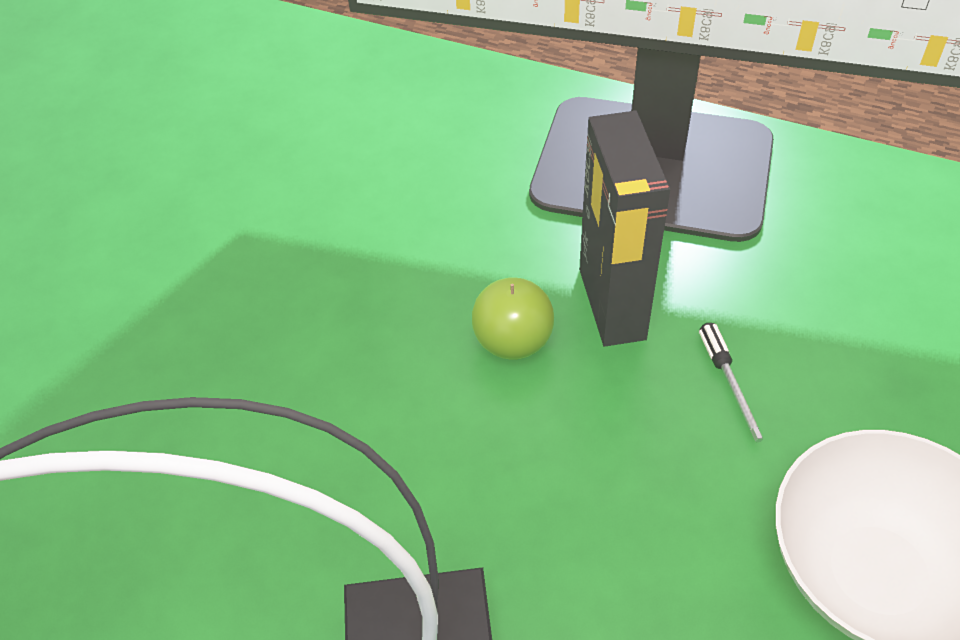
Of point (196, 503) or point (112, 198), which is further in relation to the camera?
point (112, 198)

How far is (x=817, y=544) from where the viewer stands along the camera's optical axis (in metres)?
0.67

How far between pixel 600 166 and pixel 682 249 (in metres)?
0.19

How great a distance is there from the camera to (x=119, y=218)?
0.92 m

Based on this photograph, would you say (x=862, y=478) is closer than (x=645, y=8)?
Yes

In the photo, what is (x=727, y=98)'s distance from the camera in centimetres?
199.5

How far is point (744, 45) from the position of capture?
31.43 inches

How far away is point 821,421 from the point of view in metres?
0.74

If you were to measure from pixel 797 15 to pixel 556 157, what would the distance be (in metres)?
0.26

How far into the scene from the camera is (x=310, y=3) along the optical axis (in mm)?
2289

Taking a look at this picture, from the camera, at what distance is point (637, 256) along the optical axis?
711 millimetres

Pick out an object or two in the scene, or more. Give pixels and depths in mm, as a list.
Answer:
- screwdriver [724, 363]: 762 mm
- monitor [666, 73]: 851 mm

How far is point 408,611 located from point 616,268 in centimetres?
29.3

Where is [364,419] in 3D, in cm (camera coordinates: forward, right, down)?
(75.6, -9.2, 7.9)

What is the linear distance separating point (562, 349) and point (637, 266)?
110 millimetres

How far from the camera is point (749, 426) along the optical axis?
72.7 centimetres

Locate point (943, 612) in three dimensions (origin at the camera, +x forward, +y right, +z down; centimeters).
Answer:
(63.0, 30.8, 19.5)
